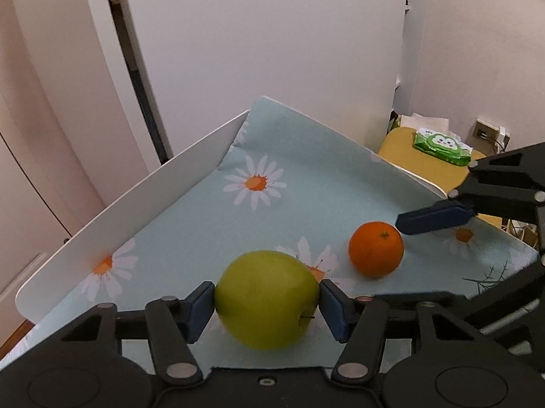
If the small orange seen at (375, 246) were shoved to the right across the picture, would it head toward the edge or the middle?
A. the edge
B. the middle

A.

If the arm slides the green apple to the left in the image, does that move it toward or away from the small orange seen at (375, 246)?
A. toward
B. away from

B.

